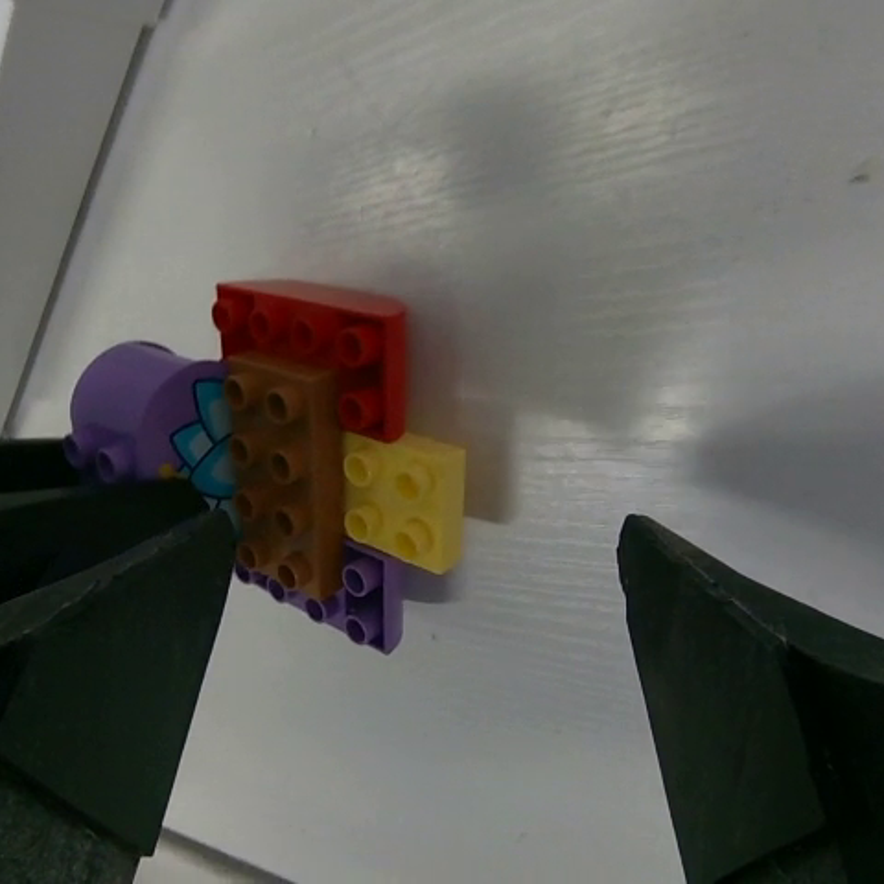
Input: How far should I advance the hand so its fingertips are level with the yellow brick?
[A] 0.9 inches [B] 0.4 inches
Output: [A]
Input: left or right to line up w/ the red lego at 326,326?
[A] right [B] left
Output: [B]
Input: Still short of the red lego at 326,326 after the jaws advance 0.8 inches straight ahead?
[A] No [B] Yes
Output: [B]
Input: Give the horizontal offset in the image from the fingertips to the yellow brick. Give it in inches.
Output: 0.2 inches left
